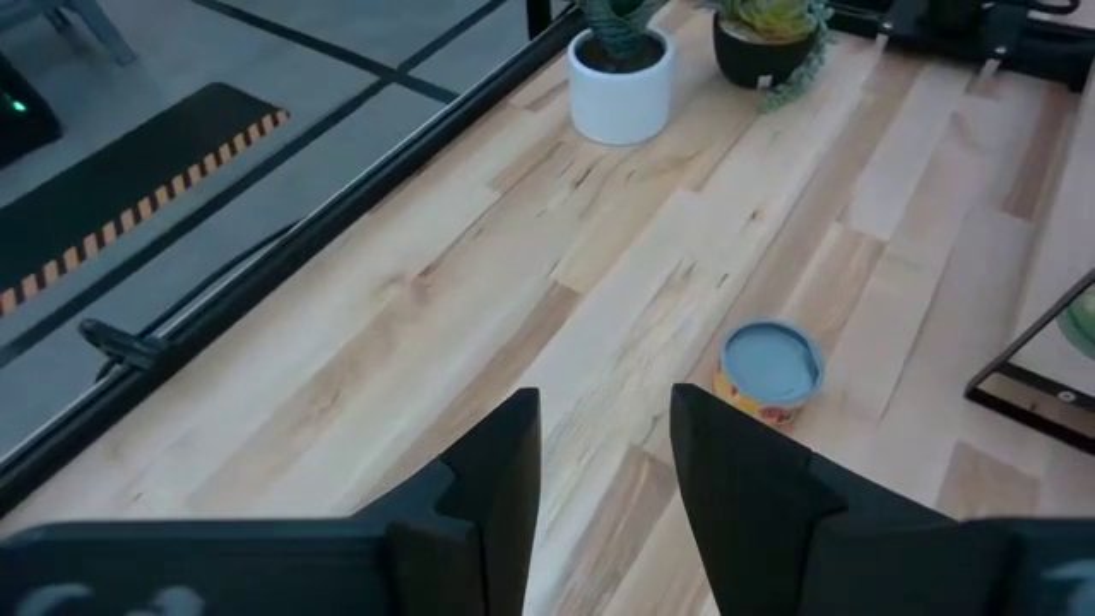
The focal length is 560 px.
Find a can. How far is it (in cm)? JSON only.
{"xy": [770, 375], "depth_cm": 35.7}
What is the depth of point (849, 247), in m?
0.448
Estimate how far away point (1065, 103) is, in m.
0.529
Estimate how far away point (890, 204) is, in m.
0.472
